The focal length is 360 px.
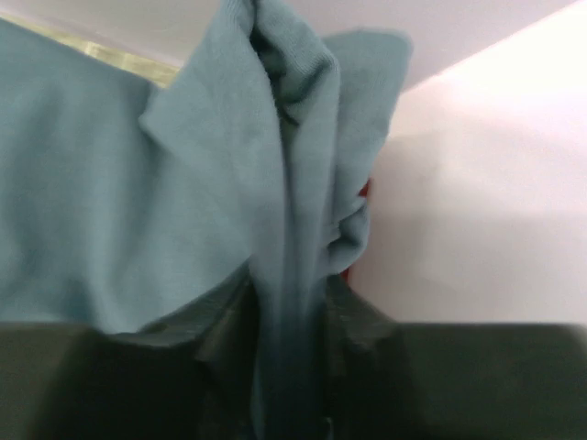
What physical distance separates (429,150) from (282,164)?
157 mm

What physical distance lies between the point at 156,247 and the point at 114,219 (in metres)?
0.026

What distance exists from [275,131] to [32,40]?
157mm

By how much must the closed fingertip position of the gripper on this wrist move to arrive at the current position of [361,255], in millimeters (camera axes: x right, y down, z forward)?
(52, 10, 129)

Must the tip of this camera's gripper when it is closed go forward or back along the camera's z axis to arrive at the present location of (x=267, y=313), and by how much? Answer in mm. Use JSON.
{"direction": "back", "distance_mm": 41}

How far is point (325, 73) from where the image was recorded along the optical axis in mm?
111

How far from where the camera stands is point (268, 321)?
0.108 metres

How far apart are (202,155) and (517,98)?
0.527 ft

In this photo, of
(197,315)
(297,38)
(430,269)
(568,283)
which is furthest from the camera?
(430,269)

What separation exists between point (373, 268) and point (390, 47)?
0.171m

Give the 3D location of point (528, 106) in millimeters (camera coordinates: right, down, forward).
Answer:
(113, -55, 178)

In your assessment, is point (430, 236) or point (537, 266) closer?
point (537, 266)

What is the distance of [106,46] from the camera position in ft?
0.764

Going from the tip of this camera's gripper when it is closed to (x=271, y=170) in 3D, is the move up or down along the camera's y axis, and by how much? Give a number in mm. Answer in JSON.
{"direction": "up", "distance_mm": 33}

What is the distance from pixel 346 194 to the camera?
0.128m

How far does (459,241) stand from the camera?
20.2 cm

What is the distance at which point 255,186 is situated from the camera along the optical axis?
0.108 meters

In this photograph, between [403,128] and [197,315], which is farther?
[403,128]

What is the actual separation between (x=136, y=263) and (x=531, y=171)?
20.1cm

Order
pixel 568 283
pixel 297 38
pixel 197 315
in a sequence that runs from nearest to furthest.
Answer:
pixel 197 315 < pixel 297 38 < pixel 568 283

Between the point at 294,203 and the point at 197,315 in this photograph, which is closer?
the point at 197,315

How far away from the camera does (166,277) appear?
7.08 inches

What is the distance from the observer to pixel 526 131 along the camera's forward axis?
0.580 ft

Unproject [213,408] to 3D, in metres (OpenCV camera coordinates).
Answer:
(-0.017, 0.037, 0.070)

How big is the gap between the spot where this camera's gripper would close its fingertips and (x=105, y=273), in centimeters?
9.9

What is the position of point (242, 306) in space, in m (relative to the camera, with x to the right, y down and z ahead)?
(-0.016, 0.024, 0.098)

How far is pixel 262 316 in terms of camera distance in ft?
0.364
